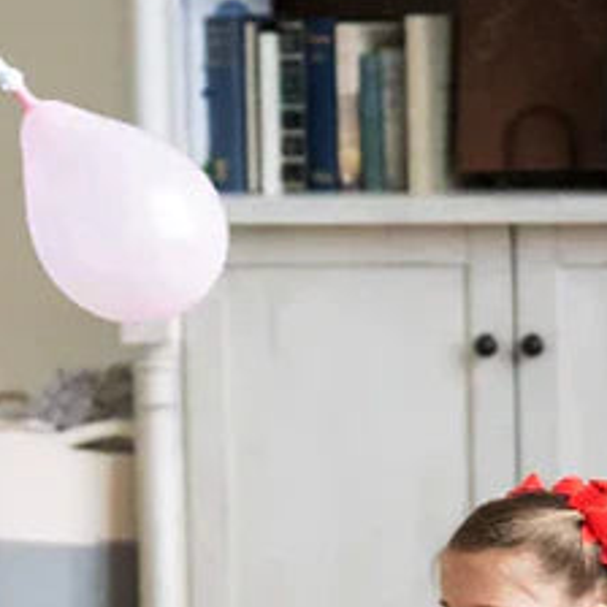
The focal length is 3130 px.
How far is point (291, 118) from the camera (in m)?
4.043
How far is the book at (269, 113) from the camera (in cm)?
404.3
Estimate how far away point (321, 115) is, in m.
4.027
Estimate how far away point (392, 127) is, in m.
4.004
